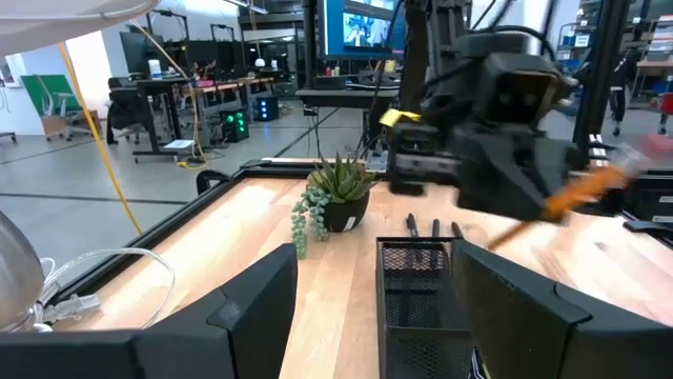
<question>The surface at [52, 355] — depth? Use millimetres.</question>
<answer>35mm.</answer>
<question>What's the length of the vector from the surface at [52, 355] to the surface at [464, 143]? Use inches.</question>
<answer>10.0in.</answer>
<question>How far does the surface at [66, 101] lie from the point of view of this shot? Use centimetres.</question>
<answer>521.8cm.</answer>
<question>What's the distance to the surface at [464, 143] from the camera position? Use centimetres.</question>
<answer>25.2cm.</answer>
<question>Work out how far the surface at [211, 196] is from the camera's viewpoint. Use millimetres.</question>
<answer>663mm.</answer>
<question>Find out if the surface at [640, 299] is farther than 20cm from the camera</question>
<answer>Yes.</answer>
